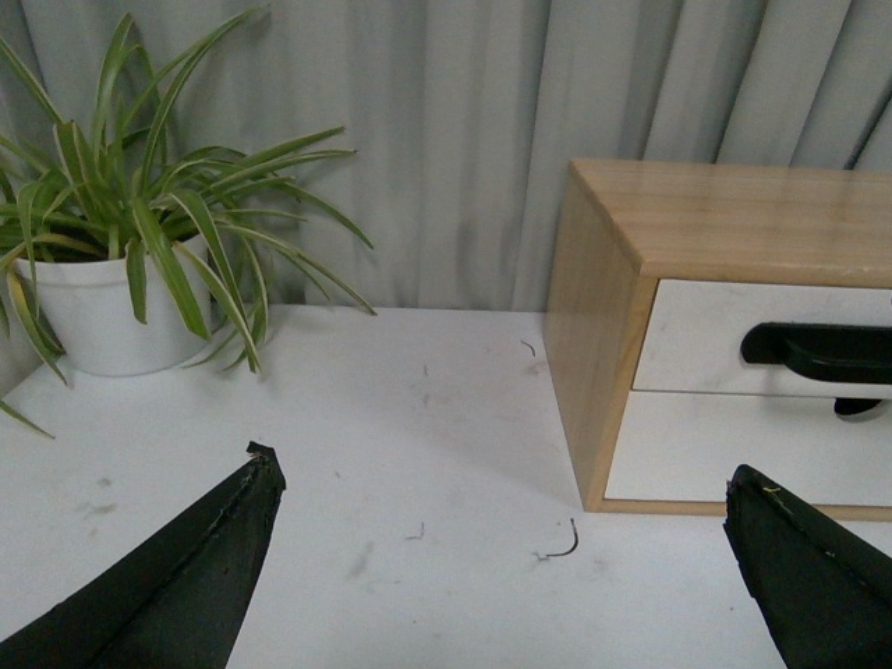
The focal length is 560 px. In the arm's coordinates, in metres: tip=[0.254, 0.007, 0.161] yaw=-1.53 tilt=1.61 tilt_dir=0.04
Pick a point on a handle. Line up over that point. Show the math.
Handle: at (824, 351)
Going straight down, the gripper lands: below the image
Offset right in the image ≈ 0.217 m
Offset up in the image ≈ 0.202 m
Image right, in the arm's axes = (cos(yaw), sin(yaw)) = (cos(-1.53), sin(-1.53)) = (0.041, -0.999)
Image up, in the arm's axes = (-sin(yaw), cos(yaw)) = (0.999, 0.041)
Move = offset right × image right + offset up × image up = 0.217 × (0.041, -0.999) + 0.202 × (0.999, 0.041) = (0.211, -0.209) m
New position = tip + move = (0.254, 0.007) + (0.211, -0.209) = (0.465, -0.202) m
Distance to move = √(0.211² + (-0.209)²) = 0.297 m
Lined up already (within 0.02 m)? 0.297 ≥ 0.02, so no
